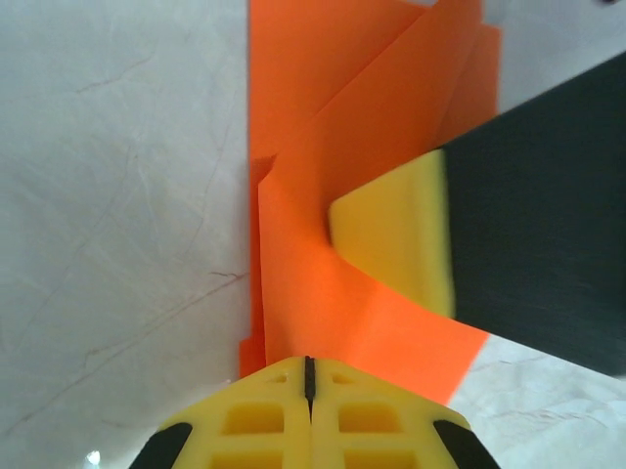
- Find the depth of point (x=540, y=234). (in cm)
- 6.7 centimeters
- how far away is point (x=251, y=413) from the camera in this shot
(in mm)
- 72 millimeters
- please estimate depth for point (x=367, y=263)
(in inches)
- 3.8 inches
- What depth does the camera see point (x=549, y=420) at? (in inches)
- 7.2 inches
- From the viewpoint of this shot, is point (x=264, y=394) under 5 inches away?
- yes
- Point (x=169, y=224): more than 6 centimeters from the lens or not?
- yes
